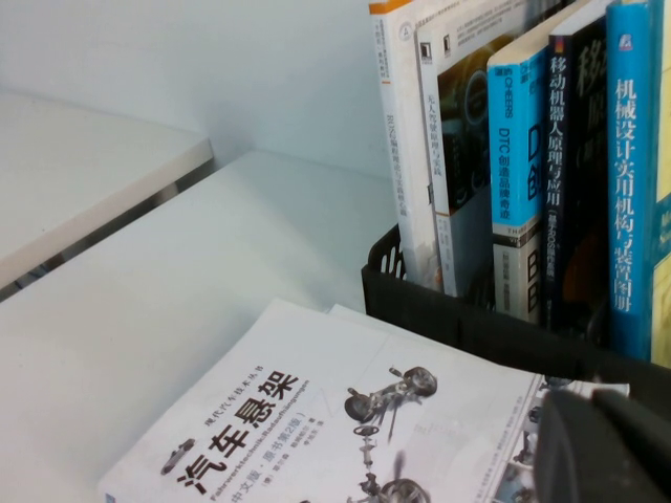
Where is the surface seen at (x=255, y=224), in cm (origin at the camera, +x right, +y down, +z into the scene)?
(-8.8, -4.7, 72.0)

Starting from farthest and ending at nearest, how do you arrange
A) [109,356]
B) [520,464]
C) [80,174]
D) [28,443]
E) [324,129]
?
1. [80,174]
2. [324,129]
3. [109,356]
4. [28,443]
5. [520,464]

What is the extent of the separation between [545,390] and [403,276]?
158 millimetres

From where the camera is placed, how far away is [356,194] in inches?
29.54

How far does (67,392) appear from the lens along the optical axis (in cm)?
53.7

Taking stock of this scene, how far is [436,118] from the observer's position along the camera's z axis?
0.447m

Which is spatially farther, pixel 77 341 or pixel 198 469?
pixel 77 341

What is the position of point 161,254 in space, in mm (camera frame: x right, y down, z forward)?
(-186, -13, 694)

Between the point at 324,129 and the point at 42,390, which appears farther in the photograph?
the point at 324,129

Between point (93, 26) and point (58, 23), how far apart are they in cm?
9.8

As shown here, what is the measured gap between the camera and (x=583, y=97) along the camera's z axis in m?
0.399

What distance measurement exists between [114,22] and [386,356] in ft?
2.394

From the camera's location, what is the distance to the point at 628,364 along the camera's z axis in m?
0.378

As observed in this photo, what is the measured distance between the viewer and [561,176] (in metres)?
0.415

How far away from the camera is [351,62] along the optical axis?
2.323ft

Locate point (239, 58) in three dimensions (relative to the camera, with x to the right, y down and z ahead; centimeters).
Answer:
(-11.8, -26.5, 81.3)

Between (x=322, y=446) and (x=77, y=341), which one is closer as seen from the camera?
(x=322, y=446)

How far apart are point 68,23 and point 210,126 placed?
303 millimetres

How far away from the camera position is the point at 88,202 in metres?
0.825

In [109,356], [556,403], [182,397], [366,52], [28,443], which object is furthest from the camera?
[366,52]

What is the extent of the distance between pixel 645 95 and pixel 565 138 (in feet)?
0.234

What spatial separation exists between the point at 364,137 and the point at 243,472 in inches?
18.74

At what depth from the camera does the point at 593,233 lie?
47.0cm
